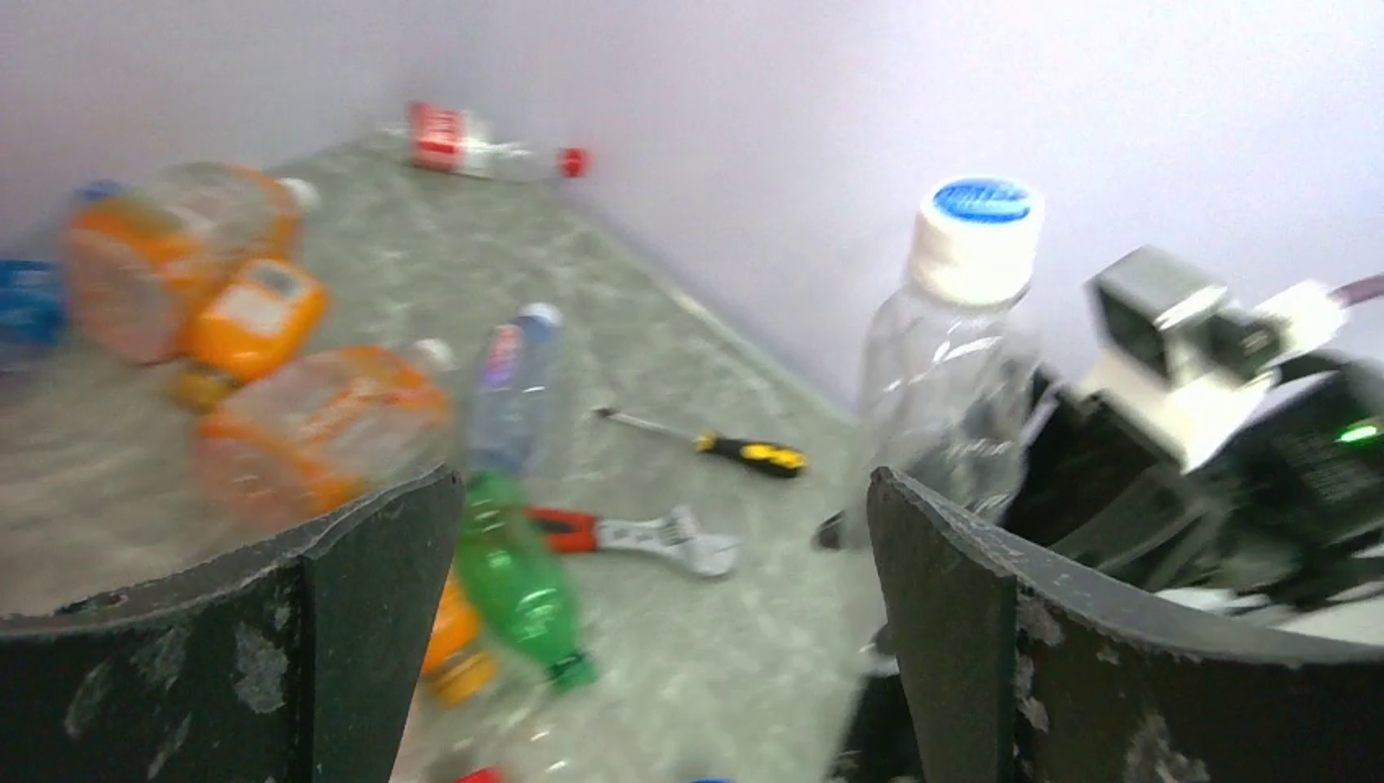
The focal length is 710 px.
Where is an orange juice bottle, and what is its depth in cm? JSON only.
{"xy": [160, 240], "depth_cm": 43.4}
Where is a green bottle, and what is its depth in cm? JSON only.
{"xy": [521, 596], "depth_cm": 45.4}
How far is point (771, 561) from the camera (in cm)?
61.2
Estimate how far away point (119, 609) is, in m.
0.072
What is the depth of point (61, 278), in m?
0.444
